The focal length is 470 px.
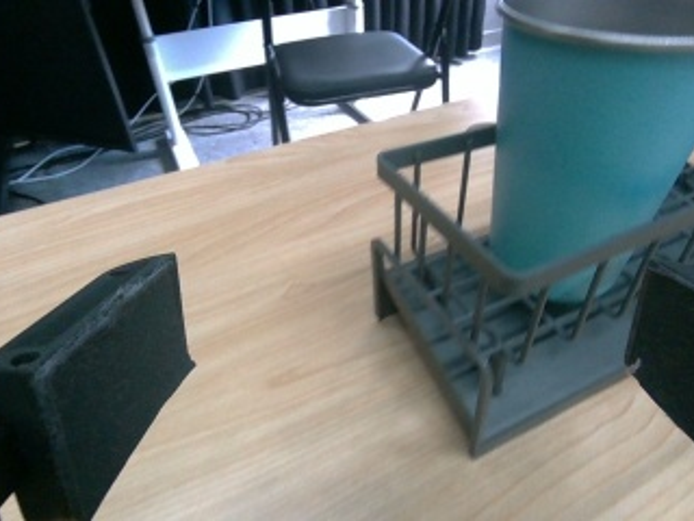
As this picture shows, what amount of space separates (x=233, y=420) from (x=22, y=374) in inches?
7.09

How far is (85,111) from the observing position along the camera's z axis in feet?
4.949

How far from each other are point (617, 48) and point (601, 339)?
144 millimetres

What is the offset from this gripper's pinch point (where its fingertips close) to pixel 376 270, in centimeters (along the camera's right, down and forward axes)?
(0.2, -0.3, 12.8)

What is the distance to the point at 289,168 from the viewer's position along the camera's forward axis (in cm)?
41.0

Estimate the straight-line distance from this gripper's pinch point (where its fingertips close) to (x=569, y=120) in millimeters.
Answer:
88

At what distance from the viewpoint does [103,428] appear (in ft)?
0.218

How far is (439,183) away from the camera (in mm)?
378

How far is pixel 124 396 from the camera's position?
71 mm

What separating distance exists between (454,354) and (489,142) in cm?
10.1

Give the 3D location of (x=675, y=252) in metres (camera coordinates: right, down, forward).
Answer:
(0.182, -0.004, 0.253)

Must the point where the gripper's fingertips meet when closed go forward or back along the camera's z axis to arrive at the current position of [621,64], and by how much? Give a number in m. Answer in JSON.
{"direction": "forward", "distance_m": 0.019}

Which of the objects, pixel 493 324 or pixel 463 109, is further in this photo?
pixel 463 109

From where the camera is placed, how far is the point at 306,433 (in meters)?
0.216

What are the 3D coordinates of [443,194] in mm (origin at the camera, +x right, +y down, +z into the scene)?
(76, -52, 366)

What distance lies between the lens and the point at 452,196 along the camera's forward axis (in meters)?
0.364

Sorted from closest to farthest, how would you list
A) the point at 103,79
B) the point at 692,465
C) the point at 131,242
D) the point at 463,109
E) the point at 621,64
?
the point at 621,64, the point at 692,465, the point at 131,242, the point at 463,109, the point at 103,79

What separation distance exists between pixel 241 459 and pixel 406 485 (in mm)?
73

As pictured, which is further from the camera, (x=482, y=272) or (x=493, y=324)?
(x=493, y=324)

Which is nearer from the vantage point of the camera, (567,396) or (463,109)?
(567,396)

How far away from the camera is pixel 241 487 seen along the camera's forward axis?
0.199 m

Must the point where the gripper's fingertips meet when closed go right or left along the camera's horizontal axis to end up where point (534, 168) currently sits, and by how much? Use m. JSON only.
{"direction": "right", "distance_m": 0.056}

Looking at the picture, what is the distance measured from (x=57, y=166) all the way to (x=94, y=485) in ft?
6.556

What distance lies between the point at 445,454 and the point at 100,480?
0.547 ft

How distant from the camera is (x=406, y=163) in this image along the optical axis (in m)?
0.210

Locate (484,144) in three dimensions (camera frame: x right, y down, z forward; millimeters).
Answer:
(66, -55, 222)

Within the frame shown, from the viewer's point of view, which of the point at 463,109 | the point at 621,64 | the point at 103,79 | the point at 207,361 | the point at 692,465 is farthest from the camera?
the point at 103,79
